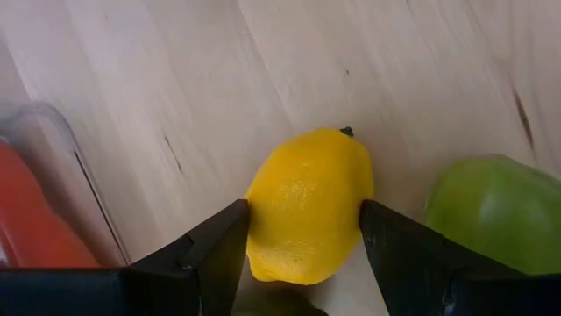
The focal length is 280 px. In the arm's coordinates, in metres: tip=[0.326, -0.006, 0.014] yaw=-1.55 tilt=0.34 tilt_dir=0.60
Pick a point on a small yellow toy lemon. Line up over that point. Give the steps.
Small yellow toy lemon: pixel (308, 204)
Spot straight below the gripper: (309, 210)
Offset right in the picture: about 0.001 m
Offset up in the picture: about 0.005 m
Picture right, in the arm's axes = (cos(yaw), sin(yaw)) = (cos(-1.55), sin(-1.55)) = (0.021, -1.000)
Picture up, in the arm's axes = (-sin(yaw), cos(yaw)) = (1.000, 0.021)
Move = offset right * picture right + offset up * picture up = 0.001 * (0.021, -1.000) + 0.005 * (1.000, 0.021) = (0.005, -0.001) m
New position = tip + move = (0.326, -0.006) + (0.005, -0.001) = (0.331, -0.007) m
Length of the move = sqrt(0.005^2 + (-0.001)^2) = 0.005 m
Lined up before the move (within 0.02 m)? 0.005 < 0.02, so yes
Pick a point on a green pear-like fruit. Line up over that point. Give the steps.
Green pear-like fruit: pixel (500, 211)
Spot straight below the gripper: (309, 210)
Offset right in the picture: about 0.060 m
Offset up in the picture: about 0.005 m
Picture right, in the arm's axes = (cos(yaw), sin(yaw)) = (cos(-1.55), sin(-1.55)) = (0.021, -1.000)
Picture up, in the arm's axes = (-sin(yaw), cos(yaw)) = (1.000, 0.021)
Move = offset right * picture right + offset up * picture up = 0.060 * (0.021, -1.000) + 0.005 * (1.000, 0.021) = (0.006, -0.060) m
New position = tip + move = (0.326, -0.006) + (0.006, -0.060) = (0.332, -0.066) m
Length of the move = sqrt(0.006^2 + (-0.060)^2) = 0.060 m
Lined up before the move (within 0.02 m)? 0.060 >= 0.02, so no
